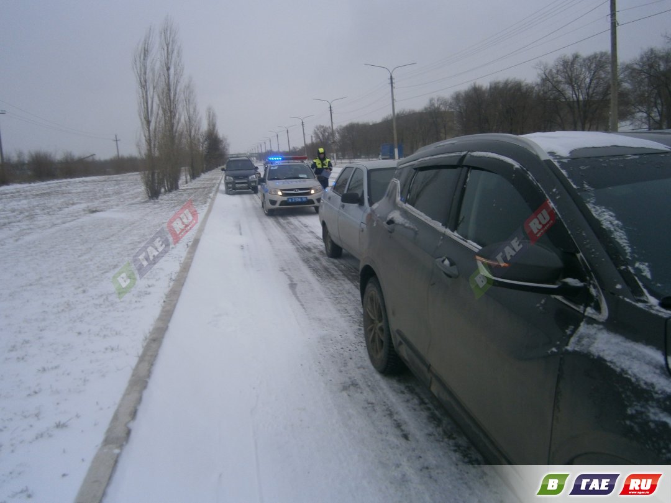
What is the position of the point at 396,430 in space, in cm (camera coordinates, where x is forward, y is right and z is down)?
(324, 42, 123)

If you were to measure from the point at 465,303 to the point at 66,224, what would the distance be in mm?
16124

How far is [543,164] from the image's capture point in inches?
85.7

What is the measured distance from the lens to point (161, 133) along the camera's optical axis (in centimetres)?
2439

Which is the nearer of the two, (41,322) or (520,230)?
(520,230)

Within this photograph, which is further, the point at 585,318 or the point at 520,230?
the point at 520,230

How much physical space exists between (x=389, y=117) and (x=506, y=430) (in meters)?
77.5

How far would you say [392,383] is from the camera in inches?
154

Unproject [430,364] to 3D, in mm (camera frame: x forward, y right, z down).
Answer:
(2855, 579, 688)

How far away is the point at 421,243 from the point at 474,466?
4.62 feet

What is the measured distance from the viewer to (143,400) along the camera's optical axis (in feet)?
11.4

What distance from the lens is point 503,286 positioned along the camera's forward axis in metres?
1.88

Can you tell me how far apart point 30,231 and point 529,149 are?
15.7 m

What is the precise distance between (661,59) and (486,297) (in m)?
43.7

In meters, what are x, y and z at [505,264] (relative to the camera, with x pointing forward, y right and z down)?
(1.93, 0.70, 0.05)

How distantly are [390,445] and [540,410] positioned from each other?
151 centimetres

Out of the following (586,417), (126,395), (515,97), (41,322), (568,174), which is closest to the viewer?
(586,417)

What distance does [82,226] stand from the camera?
47.0ft

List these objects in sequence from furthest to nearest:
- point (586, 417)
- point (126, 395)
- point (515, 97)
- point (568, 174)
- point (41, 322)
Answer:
point (515, 97) → point (41, 322) → point (126, 395) → point (568, 174) → point (586, 417)

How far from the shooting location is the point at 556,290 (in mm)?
1752

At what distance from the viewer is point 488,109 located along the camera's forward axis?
46125 mm

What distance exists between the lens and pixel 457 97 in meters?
54.1
